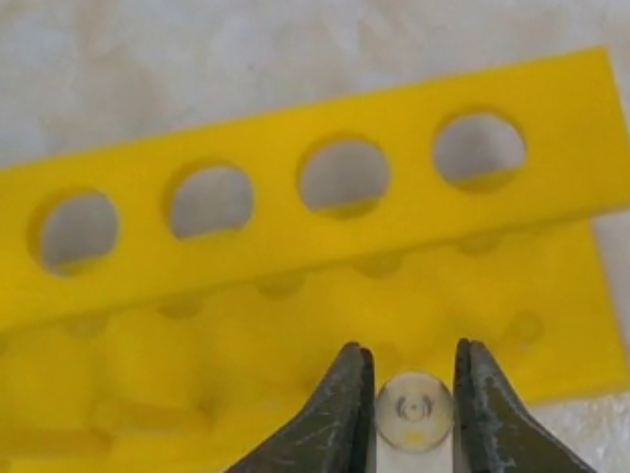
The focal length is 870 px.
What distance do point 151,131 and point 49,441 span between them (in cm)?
11.5

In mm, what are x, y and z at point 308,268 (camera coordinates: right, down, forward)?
(-1, 7, 201)

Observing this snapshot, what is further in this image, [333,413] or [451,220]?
[451,220]

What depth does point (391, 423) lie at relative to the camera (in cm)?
13.2

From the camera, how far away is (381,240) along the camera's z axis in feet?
0.645

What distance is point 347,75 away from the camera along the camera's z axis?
30.8 cm

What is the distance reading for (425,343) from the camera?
10.48 inches

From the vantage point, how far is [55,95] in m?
0.325

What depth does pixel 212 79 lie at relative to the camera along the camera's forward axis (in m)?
0.316

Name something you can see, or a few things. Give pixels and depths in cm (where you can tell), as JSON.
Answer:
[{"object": "rack", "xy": [198, 208], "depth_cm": 30.3}, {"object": "clear test tube", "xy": [411, 411]}]

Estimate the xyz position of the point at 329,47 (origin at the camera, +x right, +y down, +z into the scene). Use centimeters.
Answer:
(0.6, -6.7, 31.2)

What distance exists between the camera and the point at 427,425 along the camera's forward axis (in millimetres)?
132

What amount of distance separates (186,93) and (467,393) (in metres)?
0.223

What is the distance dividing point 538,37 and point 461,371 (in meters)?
0.202

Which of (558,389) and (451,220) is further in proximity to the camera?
(558,389)

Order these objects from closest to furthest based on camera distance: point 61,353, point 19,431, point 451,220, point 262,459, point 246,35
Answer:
point 262,459
point 451,220
point 19,431
point 61,353
point 246,35

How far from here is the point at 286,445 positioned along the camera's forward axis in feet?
0.327
